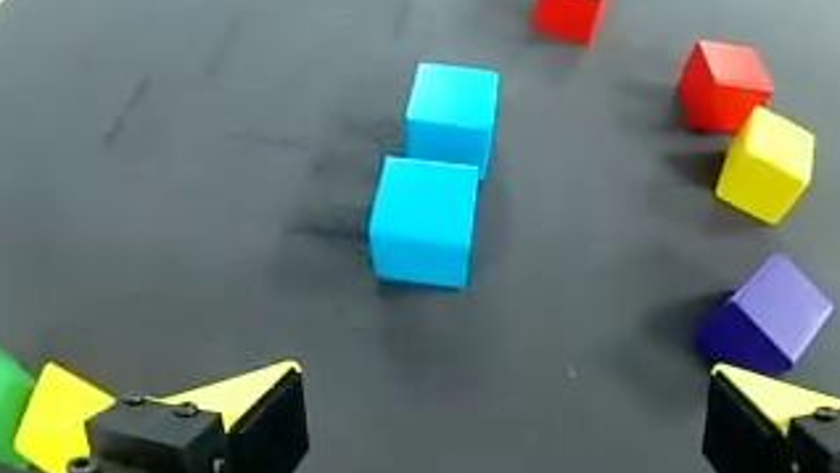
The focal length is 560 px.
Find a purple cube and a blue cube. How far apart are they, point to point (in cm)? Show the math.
Purple cube: at (762, 328), depth ≈ 15.3 cm
Blue cube: at (429, 199), depth ≈ 16.9 cm
Offset across the image ≈ 10.9 cm
Depth offset = 16.9 - 15.3 = 1.6 cm
Straight-line distance = √(offset across the image² + depth offset²) = √(10.9² + 1.6²) = 11.0 cm
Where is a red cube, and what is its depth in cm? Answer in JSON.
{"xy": [722, 85], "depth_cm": 22.2}
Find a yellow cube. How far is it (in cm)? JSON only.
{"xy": [770, 159], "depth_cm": 19.6}
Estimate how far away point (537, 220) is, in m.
0.204
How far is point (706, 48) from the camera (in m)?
0.234
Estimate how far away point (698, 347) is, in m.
0.178
